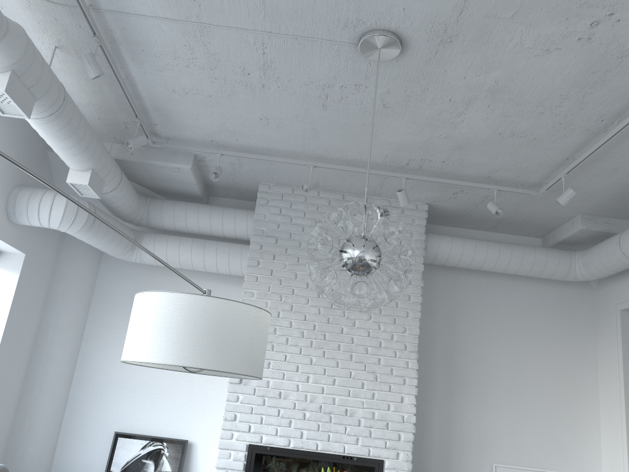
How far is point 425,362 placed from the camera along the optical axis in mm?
5474

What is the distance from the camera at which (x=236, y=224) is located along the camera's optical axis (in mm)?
5292

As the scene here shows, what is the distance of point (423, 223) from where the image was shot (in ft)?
17.3

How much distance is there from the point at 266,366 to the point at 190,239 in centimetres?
144

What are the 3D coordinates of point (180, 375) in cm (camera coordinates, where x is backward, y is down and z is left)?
(-530, 136, 131)

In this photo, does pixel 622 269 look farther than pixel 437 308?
No

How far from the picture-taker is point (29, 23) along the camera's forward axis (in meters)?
3.32

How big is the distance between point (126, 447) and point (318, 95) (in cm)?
364

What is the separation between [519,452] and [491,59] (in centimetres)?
389

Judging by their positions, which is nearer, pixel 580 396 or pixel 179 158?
pixel 179 158

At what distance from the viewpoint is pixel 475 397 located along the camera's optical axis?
17.7 feet

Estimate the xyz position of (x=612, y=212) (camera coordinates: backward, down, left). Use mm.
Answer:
(-5040, -219, -2759)

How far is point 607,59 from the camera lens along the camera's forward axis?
3.04 meters

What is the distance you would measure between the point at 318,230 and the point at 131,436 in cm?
351

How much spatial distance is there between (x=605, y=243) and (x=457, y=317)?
1.55 meters

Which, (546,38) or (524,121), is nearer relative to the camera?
(546,38)

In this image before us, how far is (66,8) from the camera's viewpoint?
3151 millimetres

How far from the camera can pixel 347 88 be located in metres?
3.61

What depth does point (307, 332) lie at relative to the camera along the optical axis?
490cm

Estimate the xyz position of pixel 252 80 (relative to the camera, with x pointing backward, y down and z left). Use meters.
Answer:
(-3.64, -1.04, 0.41)

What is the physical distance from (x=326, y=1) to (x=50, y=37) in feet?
6.02

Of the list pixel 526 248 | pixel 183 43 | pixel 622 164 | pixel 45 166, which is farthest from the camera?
pixel 526 248

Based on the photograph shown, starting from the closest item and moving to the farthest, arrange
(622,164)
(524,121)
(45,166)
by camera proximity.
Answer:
(524,121), (622,164), (45,166)
